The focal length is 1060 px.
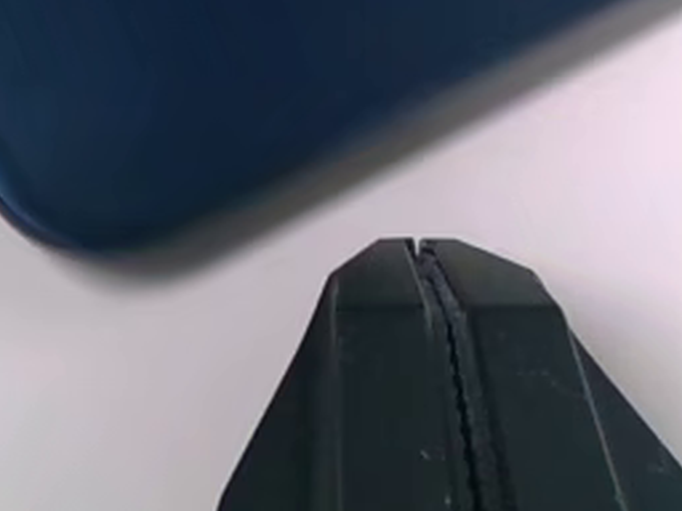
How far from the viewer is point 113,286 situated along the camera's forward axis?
0.099 meters

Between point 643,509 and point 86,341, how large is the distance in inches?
2.12

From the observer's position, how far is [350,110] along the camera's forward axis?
0.106m

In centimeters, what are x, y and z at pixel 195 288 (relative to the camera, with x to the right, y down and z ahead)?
(-1.4, 0.3, 9.9)

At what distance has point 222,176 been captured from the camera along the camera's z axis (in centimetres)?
10.1

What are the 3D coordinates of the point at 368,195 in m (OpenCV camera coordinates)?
(0.003, -0.006, 0.104)

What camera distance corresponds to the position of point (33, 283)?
0.098 metres

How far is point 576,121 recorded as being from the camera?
0.361ft

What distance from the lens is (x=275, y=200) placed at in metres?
0.103

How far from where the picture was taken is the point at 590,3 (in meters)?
0.114

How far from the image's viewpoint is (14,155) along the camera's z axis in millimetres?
97

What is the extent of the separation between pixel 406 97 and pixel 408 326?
0.126 feet

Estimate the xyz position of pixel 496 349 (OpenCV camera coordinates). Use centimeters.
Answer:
(1.1, 0.6, 7.2)

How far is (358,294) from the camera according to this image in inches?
3.14

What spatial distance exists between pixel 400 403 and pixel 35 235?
0.045 m

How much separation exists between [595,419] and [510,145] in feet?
0.149

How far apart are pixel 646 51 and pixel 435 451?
0.065 m
